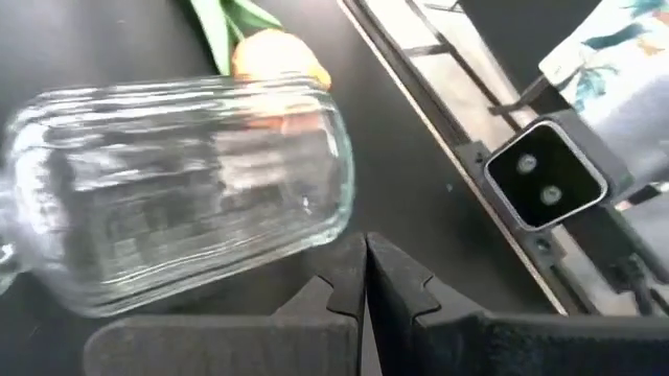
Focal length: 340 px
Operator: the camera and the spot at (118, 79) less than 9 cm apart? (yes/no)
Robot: no
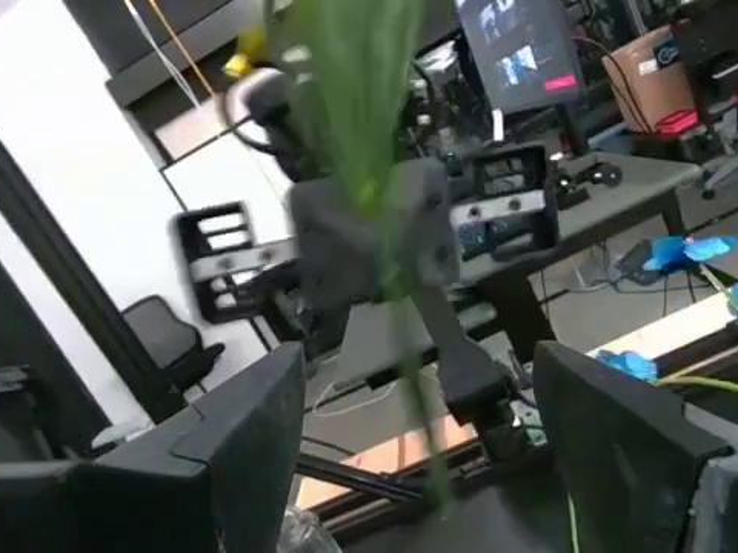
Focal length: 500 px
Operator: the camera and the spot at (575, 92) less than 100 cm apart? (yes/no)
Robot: yes
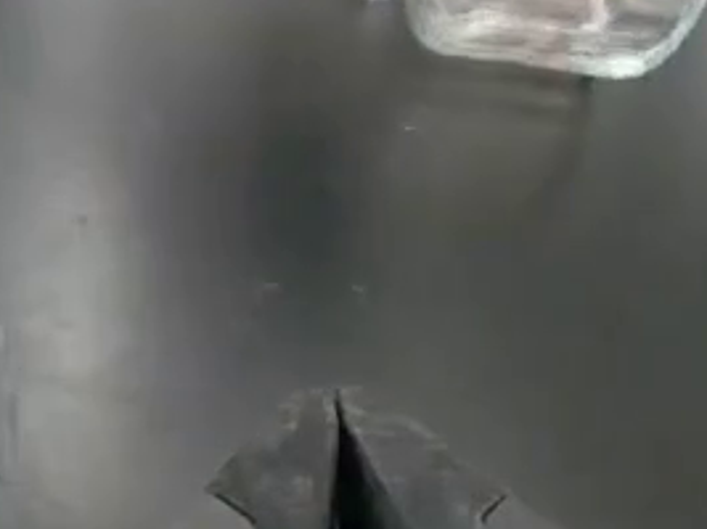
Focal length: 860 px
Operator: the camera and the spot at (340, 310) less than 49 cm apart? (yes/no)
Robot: yes
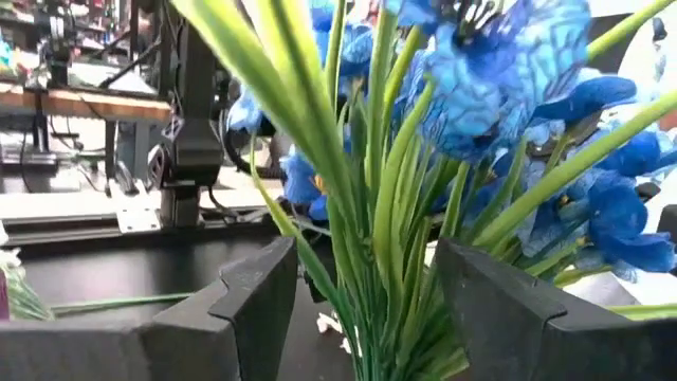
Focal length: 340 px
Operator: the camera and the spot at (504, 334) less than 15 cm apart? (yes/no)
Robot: yes
